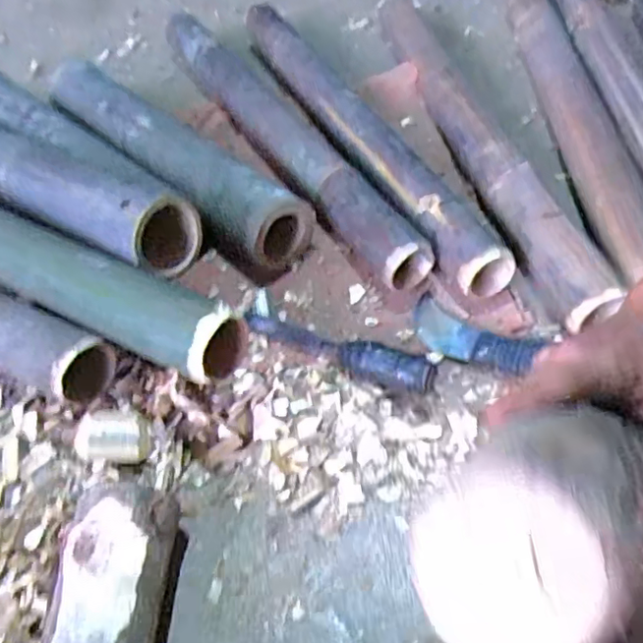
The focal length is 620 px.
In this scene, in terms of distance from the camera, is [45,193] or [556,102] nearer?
[45,193]

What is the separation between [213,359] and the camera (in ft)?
1.530

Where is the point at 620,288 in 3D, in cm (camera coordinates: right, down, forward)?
(25.4, -2.8, 52.8)

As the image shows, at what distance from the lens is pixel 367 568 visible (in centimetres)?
46.2

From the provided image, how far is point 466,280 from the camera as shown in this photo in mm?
567

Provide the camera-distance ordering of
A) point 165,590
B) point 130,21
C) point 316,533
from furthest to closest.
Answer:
point 130,21 → point 316,533 → point 165,590

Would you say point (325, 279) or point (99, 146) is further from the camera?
point (99, 146)

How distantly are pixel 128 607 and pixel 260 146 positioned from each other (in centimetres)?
53.5

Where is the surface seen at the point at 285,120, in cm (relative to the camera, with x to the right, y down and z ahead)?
(-4.5, -25.0, 77.2)

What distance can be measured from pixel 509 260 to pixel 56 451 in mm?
431

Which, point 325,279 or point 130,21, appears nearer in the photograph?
point 325,279

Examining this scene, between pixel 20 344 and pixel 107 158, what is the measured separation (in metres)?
0.278

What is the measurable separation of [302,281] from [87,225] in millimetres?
209

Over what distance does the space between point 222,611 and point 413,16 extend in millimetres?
869

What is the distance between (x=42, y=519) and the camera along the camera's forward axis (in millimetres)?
472

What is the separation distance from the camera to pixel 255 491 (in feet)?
1.663

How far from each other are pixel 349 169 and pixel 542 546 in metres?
0.524

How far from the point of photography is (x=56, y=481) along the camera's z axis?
19.66 inches

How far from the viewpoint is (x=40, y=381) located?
50.7cm

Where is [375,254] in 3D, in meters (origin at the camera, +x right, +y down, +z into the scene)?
(0.052, -0.065, 0.603)

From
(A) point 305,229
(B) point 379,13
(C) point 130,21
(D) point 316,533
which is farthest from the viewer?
(C) point 130,21

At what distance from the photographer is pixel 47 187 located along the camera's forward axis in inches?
23.41

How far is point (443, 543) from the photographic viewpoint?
0.204 m
